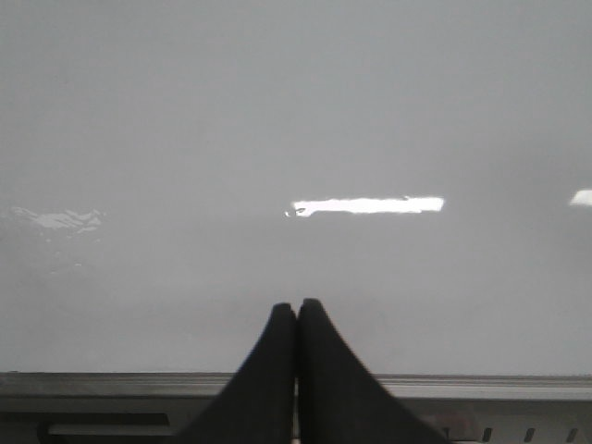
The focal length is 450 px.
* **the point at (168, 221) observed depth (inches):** 14.4
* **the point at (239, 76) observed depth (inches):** 14.0
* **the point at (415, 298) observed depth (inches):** 14.0
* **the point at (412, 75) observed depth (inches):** 13.5
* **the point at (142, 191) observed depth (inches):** 14.5
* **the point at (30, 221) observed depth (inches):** 14.9
